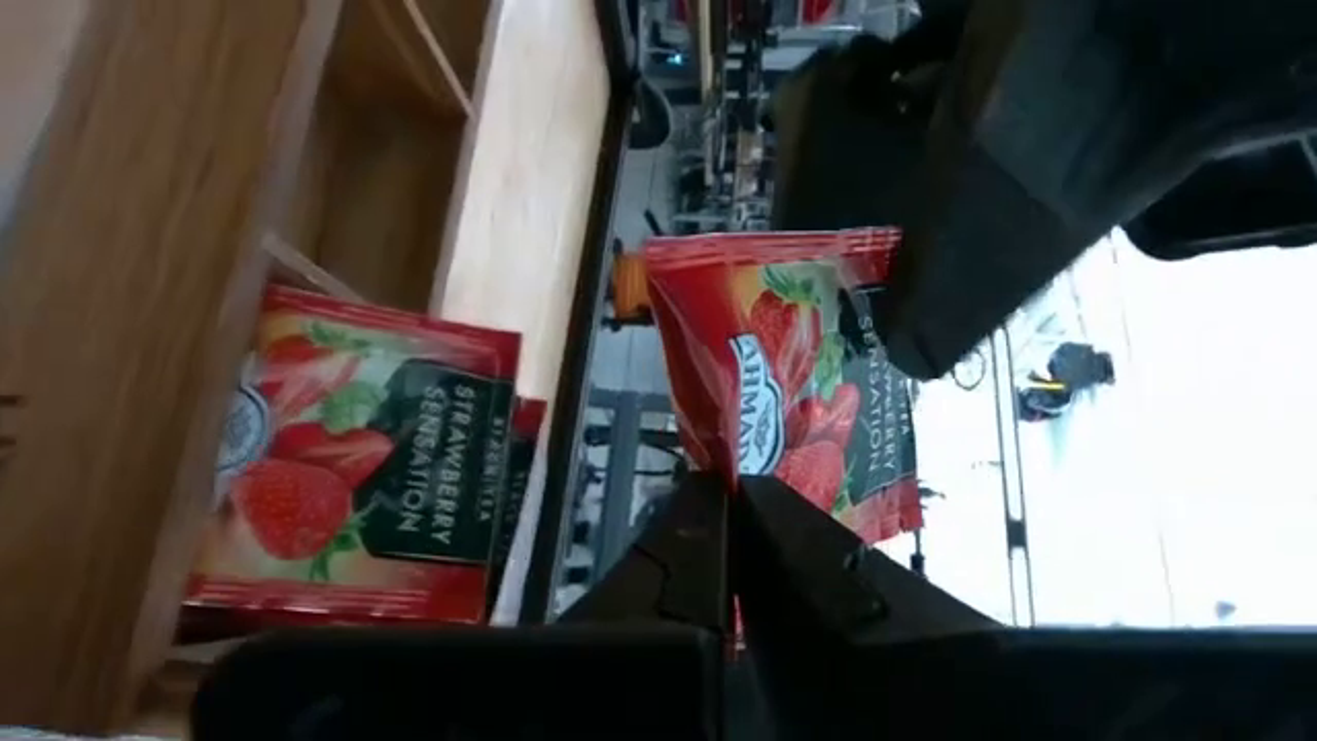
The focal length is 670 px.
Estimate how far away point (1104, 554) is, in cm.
327.5
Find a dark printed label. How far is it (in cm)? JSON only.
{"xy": [426, 497], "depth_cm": 14.6}
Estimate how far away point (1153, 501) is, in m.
3.241
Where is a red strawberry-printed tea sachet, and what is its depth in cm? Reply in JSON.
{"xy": [789, 387], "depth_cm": 11.4}
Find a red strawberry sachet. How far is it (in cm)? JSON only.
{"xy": [354, 523], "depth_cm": 13.9}
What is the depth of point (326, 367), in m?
0.140
